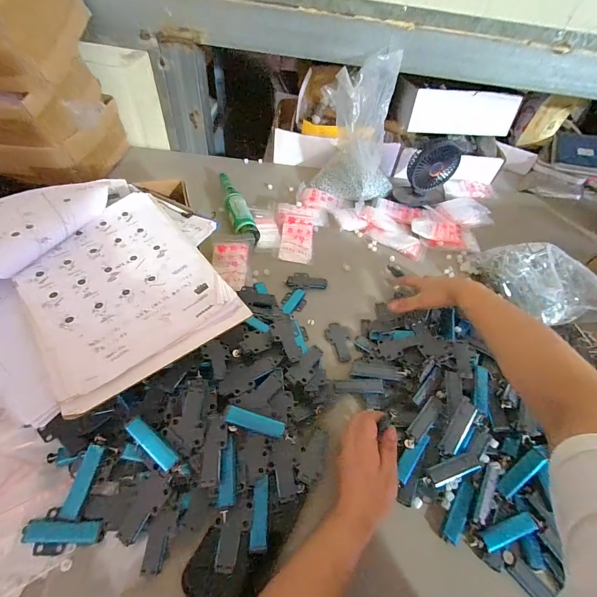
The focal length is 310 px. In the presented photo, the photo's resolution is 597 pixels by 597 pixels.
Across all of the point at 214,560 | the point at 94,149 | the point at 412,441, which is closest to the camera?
the point at 214,560

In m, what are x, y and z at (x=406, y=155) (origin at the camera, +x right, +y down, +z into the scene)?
(0.297, -0.393, 0.857)

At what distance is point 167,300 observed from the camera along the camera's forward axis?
1.367 ft

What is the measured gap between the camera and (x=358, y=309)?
0.59m

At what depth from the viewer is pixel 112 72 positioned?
0.74 m

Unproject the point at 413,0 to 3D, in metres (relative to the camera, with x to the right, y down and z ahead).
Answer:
(0.231, -0.598, 0.625)

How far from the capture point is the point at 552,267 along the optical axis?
23.30 inches

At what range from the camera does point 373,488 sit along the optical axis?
0.35 m

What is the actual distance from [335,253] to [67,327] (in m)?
0.48

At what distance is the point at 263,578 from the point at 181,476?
0.14m

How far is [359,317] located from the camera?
58.2 cm

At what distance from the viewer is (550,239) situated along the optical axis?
0.84 meters

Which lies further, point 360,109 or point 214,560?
point 360,109

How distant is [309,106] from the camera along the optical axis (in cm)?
91.5

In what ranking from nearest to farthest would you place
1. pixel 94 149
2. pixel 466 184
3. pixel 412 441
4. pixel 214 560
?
pixel 214 560 < pixel 412 441 < pixel 94 149 < pixel 466 184

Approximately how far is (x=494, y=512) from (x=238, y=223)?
2.067 ft

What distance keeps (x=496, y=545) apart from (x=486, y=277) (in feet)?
1.54

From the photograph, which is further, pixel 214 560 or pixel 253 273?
pixel 253 273

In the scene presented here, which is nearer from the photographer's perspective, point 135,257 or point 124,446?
point 124,446

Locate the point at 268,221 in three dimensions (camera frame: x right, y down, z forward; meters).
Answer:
(-0.067, -0.172, 0.703)

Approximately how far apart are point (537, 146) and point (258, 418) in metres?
1.28

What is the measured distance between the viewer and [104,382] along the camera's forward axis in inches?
13.35

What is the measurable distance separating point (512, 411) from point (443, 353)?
11.7 centimetres
